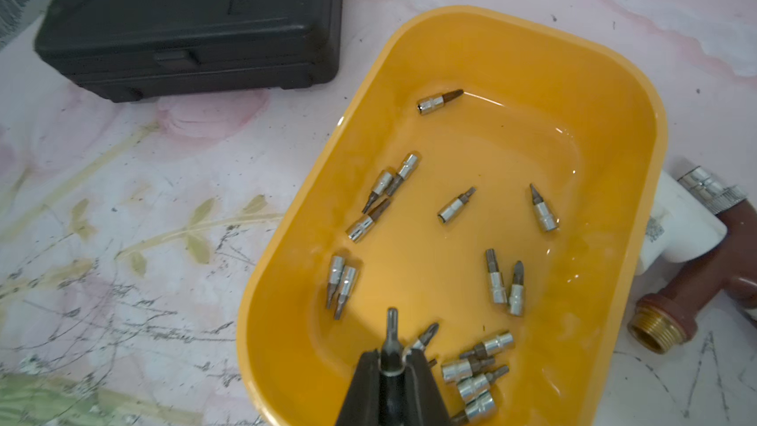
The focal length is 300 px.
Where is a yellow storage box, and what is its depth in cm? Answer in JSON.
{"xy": [510, 24], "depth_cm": 18.6}
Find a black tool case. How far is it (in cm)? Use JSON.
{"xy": [188, 6], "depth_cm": 21.9}
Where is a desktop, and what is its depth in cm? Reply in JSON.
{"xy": [105, 195], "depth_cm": 25.5}
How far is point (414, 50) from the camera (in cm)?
20.5
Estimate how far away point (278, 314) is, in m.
0.172
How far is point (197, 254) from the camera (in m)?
0.231
